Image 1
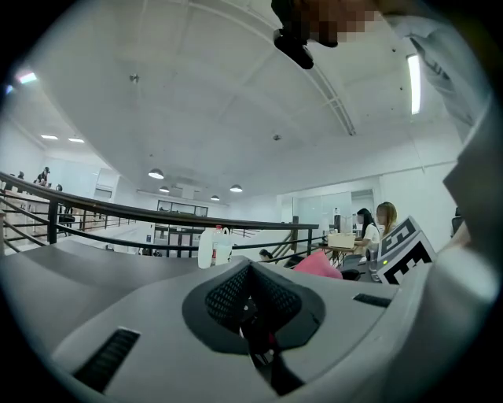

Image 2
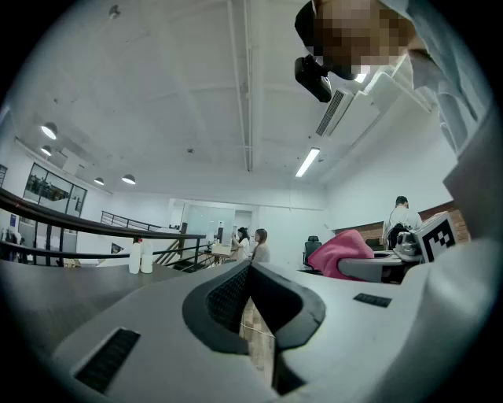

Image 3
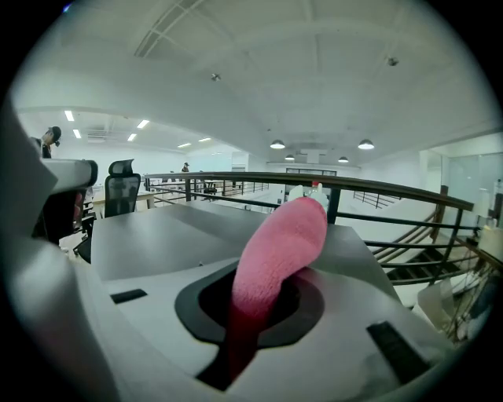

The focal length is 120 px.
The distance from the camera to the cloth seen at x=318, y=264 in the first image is 0.18 meters.
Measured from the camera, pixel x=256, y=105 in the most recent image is 3.55 meters away.
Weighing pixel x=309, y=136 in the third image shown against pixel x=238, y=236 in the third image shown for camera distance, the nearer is pixel x=238, y=236 in the third image shown.
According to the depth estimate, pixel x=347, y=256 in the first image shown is 1.59 meters from the camera.
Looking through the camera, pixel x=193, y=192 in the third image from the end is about 6.43 meters away.
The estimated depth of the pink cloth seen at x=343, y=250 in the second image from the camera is 0.17 meters.
